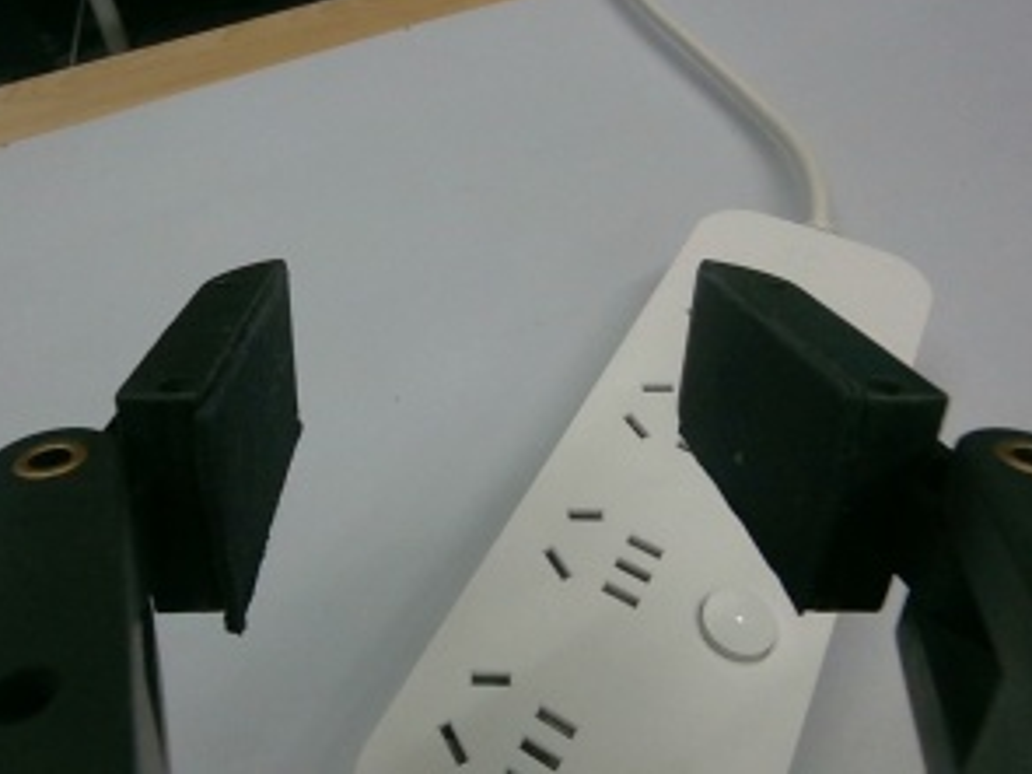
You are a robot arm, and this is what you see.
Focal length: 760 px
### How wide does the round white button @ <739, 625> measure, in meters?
0.015

